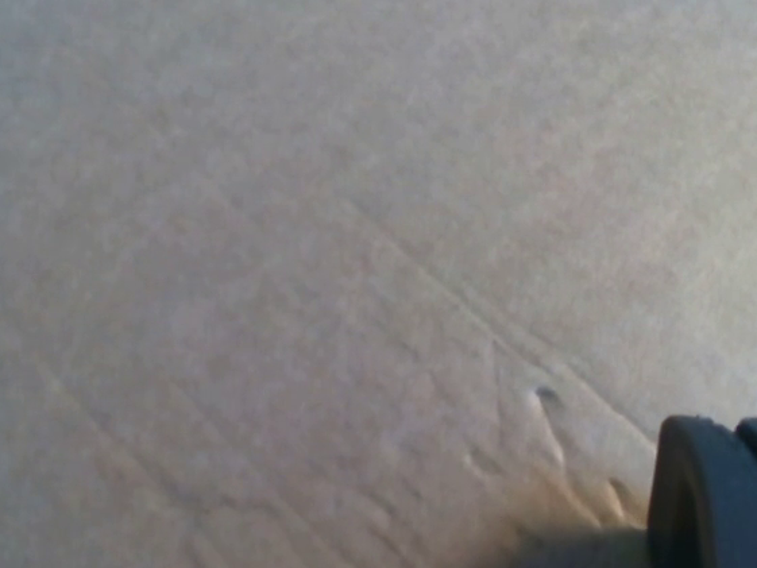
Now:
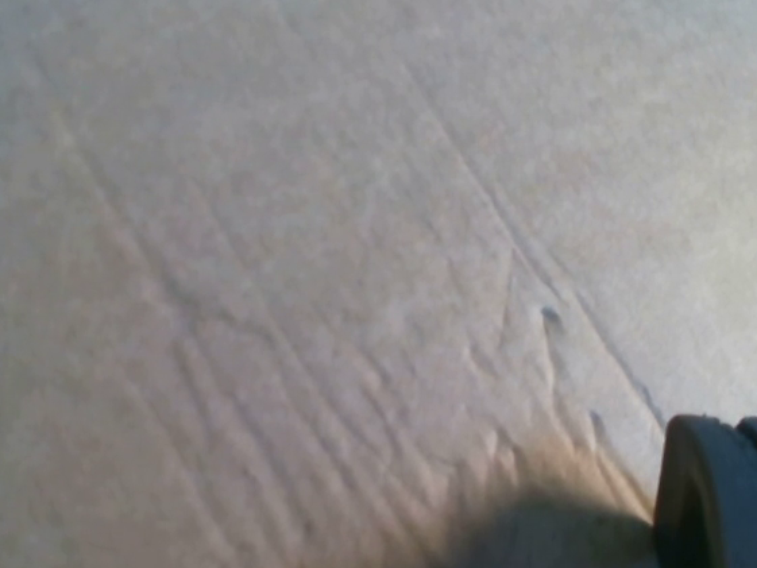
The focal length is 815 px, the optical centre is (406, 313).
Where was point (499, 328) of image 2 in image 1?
[496, 426]
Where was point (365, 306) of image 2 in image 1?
[358, 448]
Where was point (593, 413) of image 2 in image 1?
[613, 480]
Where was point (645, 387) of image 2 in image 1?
hidden
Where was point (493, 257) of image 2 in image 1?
[474, 357]
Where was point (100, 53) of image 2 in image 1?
[67, 294]
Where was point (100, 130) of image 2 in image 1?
[81, 364]
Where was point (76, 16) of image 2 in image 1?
[40, 268]
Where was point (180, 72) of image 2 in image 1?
[141, 285]
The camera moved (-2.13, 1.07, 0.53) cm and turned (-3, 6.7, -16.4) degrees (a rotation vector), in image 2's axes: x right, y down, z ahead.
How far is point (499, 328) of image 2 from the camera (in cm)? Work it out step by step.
Same point in image 1: (496, 426)
Lens distortion: small
With the camera's turn undone = (496, 426) rotated by (3, -6.7, 16.4) degrees = (372, 390)
Parallax in x = 372 - 499 = -127 px
Pixels from centre = 372 - 406 = -34 px
Depth = (focal length * move right - pixels from centre * move ahead) / parallax = (815 * (-2.13) - (-34) * 0.53) / (-127) = (-1735.95 - (-18.02)) / (-127) = -1717.93 / (-127) = 13.5 cm
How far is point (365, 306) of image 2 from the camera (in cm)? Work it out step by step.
Same point in image 1: (358, 448)
Lens distortion: small
With the camera's turn undone = (358, 448) rotated by (3, -6.7, 16.4) degrees = (233, 374)
Parallax in x = 233 - 365 = -132 px
Pixels from centre = 233 - 406 = -173 px
Depth = (focal length * move right - pixels from centre * move ahead) / parallax = (815 * (-2.13) - (-173) * 0.53) / (-132) = (-1735.95 - (-91.69)) / (-132) = -1644.26 / (-132) = 12.5 cm
